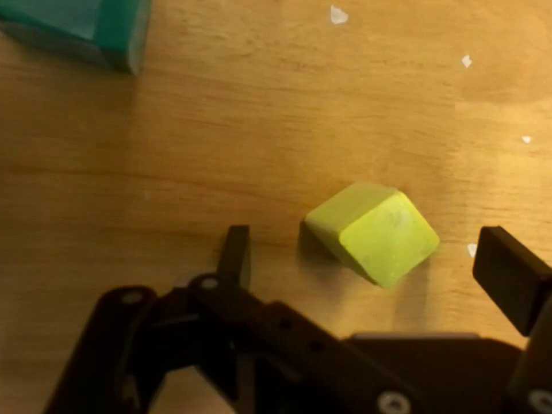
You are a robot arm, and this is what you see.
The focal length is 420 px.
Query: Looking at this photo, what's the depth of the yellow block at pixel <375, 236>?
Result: Depth: 138 mm.
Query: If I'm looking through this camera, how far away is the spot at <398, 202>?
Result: The spot at <398, 202> sits about 139 mm away.
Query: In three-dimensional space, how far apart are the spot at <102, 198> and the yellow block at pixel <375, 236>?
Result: Estimated: 91 mm.
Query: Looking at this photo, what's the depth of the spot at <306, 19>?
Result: Its depth is about 150 mm.
